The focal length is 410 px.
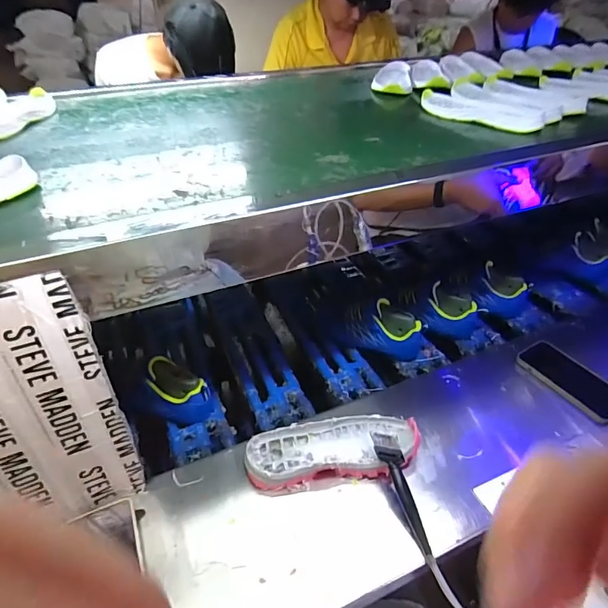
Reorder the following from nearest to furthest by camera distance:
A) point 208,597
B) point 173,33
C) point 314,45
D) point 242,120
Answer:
1. point 208,597
2. point 242,120
3. point 173,33
4. point 314,45

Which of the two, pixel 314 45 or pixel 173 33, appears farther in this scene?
pixel 314 45

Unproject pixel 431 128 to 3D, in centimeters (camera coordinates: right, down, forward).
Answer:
(22.4, -30.9, 72.5)

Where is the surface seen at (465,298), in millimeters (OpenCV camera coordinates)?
(316, -11, 810)

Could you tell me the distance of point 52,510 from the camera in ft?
1.663

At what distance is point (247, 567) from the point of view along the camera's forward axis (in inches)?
19.31

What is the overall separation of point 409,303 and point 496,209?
339 millimetres

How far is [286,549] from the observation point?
0.506 metres

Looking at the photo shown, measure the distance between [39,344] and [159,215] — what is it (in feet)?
0.579

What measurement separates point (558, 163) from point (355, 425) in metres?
0.900

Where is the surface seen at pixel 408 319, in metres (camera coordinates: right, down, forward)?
(0.194, 0.029, 0.767)

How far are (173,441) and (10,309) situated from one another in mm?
352

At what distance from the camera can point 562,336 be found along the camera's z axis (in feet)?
2.729

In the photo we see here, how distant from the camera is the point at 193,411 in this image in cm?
68.2

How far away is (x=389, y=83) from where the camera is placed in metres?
0.910

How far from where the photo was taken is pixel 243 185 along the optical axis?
1.712 ft

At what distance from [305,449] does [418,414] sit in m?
0.198

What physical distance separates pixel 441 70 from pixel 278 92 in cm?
41.4

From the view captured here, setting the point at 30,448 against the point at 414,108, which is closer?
the point at 30,448

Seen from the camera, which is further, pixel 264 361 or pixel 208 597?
pixel 264 361

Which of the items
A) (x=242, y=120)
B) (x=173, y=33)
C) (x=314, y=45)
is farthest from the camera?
(x=314, y=45)

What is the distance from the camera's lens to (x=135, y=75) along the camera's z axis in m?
1.271

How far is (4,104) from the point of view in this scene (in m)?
0.796
